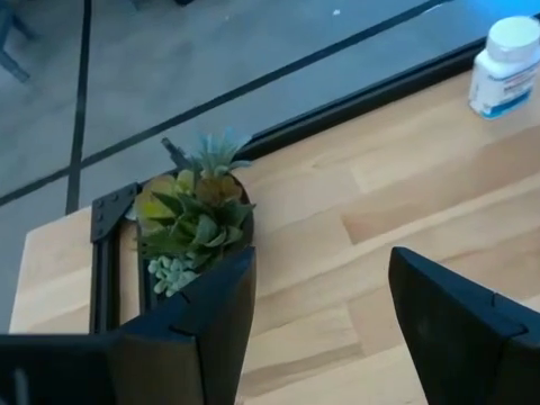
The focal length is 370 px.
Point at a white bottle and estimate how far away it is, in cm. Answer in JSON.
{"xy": [506, 63], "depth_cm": 31.3}
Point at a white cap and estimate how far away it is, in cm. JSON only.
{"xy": [516, 32], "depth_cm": 30.6}
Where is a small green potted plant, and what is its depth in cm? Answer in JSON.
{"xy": [194, 207], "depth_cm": 29.0}
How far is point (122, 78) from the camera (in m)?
2.19
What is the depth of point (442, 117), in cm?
38.3
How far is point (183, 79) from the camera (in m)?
2.00
